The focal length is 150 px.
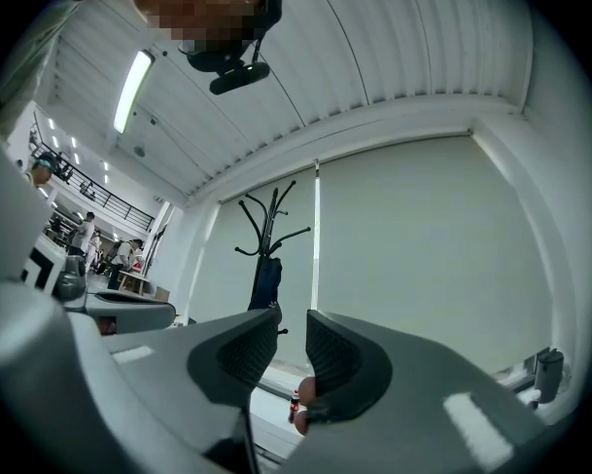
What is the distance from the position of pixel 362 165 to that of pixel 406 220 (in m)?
0.66

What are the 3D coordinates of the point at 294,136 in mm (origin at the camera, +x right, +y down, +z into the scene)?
(-17, -1109, 1440)

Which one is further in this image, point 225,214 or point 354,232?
point 225,214

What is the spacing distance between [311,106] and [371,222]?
129.0 centimetres

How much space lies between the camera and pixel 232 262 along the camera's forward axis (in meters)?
1.51

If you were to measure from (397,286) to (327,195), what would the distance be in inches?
35.36

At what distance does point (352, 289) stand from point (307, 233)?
21.90 inches

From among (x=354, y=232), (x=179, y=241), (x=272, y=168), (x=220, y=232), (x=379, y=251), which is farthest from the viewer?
(x=179, y=241)

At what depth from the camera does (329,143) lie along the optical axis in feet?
4.35

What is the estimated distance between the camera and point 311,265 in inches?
41.73

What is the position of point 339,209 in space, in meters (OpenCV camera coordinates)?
(0.349, -0.218, 1.134)

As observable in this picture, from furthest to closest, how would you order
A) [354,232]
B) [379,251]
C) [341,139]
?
1. [341,139]
2. [354,232]
3. [379,251]

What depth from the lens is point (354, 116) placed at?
1.12m

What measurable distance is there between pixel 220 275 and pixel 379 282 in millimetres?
1557

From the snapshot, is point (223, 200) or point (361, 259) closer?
point (361, 259)

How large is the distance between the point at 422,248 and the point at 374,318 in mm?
511

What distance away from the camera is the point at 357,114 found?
1116 millimetres

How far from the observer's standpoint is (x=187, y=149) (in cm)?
164.9

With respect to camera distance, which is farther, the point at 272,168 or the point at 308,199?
the point at 272,168

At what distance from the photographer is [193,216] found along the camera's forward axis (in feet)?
7.28

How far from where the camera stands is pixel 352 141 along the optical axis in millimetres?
1236

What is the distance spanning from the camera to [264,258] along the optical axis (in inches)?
23.46

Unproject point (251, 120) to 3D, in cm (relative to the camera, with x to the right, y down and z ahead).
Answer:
(-49.4, -131.2, 135.1)
